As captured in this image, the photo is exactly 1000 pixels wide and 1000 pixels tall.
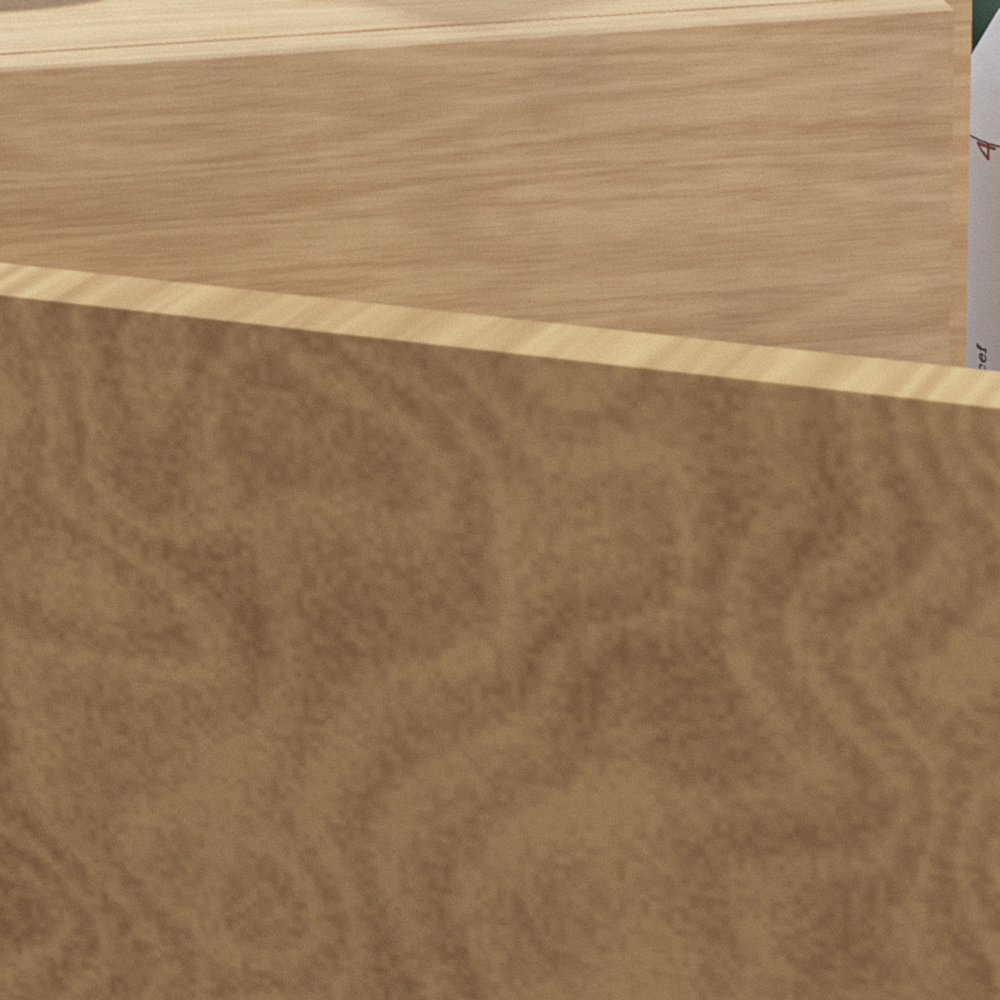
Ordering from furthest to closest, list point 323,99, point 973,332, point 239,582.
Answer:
point 973,332 > point 323,99 > point 239,582

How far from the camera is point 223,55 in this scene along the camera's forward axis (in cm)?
82.7

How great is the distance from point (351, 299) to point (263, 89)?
5.9 centimetres

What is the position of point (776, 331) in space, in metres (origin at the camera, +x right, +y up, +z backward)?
(0.071, 0.043, -0.871)

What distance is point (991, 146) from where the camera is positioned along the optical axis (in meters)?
1.082

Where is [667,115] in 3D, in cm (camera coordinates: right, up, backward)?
(4.2, 9.6, -84.6)

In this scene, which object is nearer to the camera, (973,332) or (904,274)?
(904,274)

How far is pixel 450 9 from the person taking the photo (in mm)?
861

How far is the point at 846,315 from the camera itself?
2.859ft

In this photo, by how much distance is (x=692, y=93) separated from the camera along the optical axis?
84.5 cm

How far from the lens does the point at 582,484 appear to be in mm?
687

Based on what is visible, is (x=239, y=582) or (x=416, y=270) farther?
(x=416, y=270)

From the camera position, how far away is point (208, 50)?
83.0cm

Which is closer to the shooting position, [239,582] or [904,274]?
[239,582]

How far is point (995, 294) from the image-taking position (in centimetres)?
109.8

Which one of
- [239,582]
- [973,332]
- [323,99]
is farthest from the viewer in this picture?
[973,332]

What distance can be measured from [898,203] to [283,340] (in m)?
0.220

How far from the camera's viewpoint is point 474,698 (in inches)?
28.20

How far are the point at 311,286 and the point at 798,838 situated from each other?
22.6 centimetres

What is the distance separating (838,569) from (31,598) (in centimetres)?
19.3

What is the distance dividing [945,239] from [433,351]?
0.727ft

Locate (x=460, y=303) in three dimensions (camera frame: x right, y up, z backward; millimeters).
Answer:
(-10, 50, -857)

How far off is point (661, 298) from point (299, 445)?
7.00 inches
